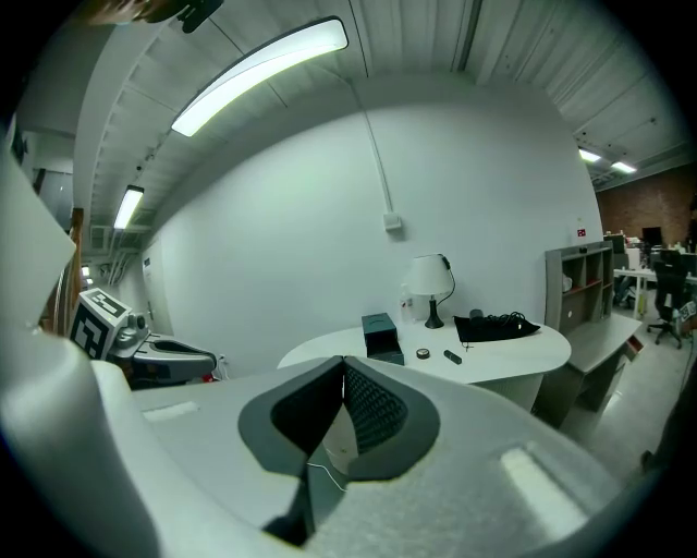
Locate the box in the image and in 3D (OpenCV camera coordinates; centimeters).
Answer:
(380, 337), at (15.6, 27.8, 71.0)

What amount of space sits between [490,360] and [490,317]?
0.259 m

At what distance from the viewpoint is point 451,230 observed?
80.9 cm

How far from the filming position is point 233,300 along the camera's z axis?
1.232 m

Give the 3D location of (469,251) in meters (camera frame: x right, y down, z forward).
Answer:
(0.696, -0.140, 0.792)

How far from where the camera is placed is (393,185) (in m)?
0.864

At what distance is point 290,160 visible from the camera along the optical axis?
100.6 centimetres

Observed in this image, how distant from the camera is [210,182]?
124.0 centimetres

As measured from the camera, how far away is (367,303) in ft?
3.137

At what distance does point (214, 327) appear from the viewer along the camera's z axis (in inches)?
53.33

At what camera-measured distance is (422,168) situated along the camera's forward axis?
0.813 m

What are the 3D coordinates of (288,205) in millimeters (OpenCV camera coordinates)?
(-394, -480, 1032)

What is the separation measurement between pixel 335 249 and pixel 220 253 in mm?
1077

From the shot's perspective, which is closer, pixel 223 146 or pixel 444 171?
pixel 444 171

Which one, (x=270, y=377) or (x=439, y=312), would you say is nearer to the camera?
(x=270, y=377)

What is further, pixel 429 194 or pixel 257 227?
pixel 257 227

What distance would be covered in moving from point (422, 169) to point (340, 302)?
93.9cm

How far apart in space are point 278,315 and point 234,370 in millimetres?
950
